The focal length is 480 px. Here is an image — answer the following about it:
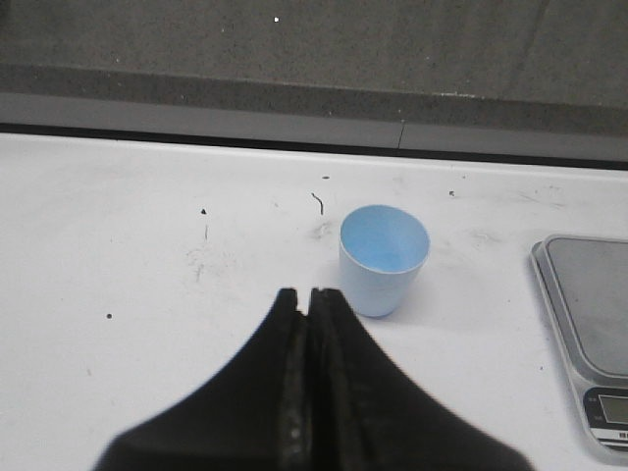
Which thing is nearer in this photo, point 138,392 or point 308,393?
point 308,393

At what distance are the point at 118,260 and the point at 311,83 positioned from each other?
0.274m

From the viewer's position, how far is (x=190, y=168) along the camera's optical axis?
1.851 ft

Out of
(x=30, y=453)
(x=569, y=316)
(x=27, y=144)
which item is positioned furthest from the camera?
(x=27, y=144)

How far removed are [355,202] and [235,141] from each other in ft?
0.572

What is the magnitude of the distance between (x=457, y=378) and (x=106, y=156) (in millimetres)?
450

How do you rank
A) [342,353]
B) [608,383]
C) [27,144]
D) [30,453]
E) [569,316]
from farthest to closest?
[27,144], [569,316], [608,383], [30,453], [342,353]

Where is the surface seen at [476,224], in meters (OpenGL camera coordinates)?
(0.177, -0.012, -0.529)

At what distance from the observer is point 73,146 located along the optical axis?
0.578 m

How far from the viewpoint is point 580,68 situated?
0.591 meters

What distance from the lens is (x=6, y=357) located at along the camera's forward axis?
1.287 ft

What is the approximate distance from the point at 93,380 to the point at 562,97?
54.5cm

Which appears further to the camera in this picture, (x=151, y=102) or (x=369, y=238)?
(x=151, y=102)

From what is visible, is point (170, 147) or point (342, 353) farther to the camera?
point (170, 147)

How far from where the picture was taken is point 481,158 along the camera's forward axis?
2.000ft

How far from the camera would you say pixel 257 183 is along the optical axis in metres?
0.553

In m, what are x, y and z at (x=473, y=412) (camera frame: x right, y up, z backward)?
(0.126, -0.158, -0.384)

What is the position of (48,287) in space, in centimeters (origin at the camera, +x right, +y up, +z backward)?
(-24.2, -6.7, -44.0)

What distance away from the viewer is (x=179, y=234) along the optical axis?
0.494 metres

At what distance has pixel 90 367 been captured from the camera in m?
0.391

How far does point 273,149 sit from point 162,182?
5.48 inches

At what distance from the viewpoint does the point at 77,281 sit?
17.61 inches

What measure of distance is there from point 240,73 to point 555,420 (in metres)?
0.448
